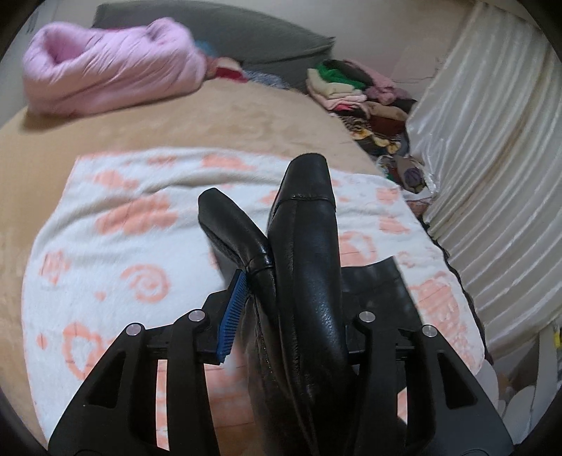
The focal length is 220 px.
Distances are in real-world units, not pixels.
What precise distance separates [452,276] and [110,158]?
102.6 cm

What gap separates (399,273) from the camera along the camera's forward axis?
15.85 inches

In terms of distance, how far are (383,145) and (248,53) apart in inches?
54.20

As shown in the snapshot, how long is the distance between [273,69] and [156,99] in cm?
124.3

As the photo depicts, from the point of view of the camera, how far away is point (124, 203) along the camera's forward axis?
0.988 ft

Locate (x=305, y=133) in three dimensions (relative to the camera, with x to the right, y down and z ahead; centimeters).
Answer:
(10.6, -38.5, 86.1)

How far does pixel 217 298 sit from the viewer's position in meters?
0.088

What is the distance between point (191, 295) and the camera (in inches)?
10.70

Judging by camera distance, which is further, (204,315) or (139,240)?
(139,240)

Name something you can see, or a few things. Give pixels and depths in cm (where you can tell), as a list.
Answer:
- cream curtain [492, 158]
- tan bed cover [211, 123]: 64.2 cm

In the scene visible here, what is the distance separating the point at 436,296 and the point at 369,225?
0.282 metres

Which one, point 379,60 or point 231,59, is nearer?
point 231,59

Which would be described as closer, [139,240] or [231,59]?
[139,240]

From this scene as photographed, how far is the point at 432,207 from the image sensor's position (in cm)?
146.2

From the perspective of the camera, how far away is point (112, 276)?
0.232 m

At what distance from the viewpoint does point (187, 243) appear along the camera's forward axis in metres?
0.323

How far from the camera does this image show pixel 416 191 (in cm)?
142.0

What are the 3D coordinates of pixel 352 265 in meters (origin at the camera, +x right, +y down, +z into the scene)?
(0.149, 0.085, 0.426)
